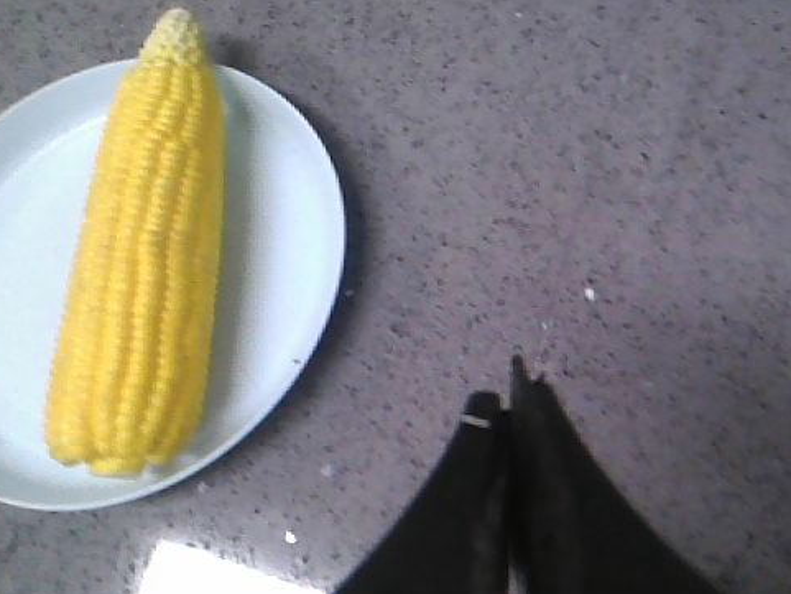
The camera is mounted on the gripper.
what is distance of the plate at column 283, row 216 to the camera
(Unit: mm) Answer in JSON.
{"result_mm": 330}
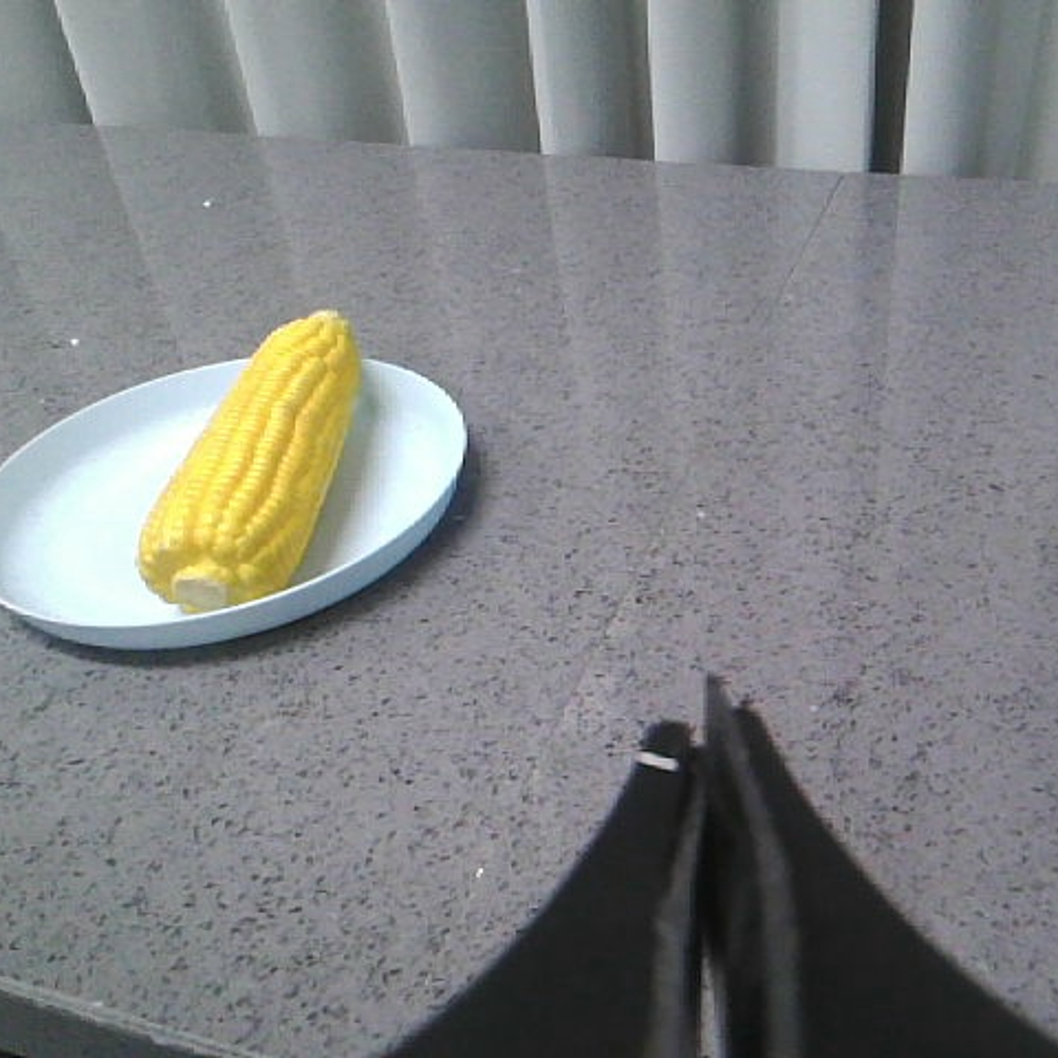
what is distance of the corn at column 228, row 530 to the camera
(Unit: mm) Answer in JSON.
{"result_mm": 360}
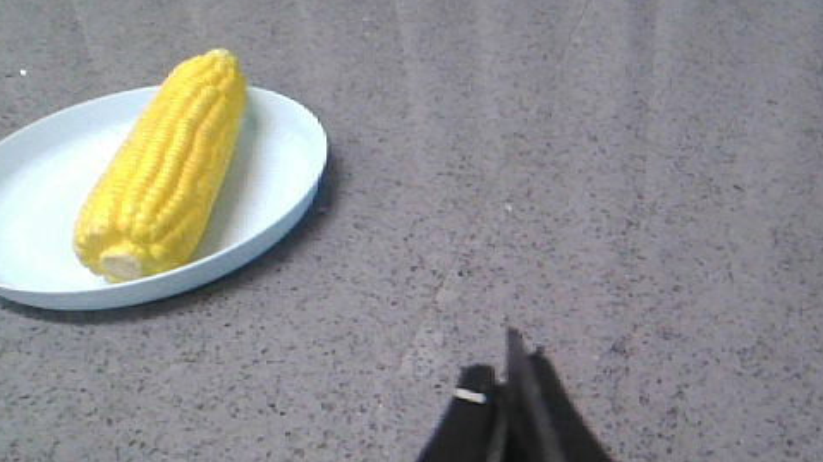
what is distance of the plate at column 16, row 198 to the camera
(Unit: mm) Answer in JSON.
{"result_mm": 442}
